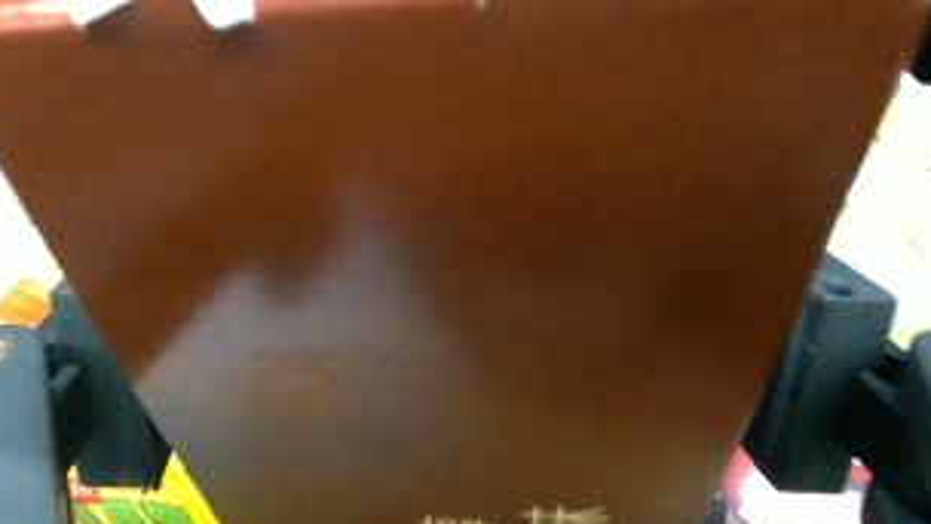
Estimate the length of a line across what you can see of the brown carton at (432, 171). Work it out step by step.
Actual span ≈ 5.2 cm
Edge pixels: (7, 171), (852, 171)
Apparent span = 852 - 7 = 845 px
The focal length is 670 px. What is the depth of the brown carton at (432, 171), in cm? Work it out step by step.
Distance = focal length × actual span / apparent span = 670 × 5.2 / 845 = 4.1 cm
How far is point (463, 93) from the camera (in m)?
0.037
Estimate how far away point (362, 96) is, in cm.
3.8
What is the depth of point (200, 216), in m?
0.044
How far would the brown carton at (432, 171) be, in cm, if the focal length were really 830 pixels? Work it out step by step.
Distance = focal length × actual span / apparent span = 830 × 5.2 / 845 = 5.1 cm
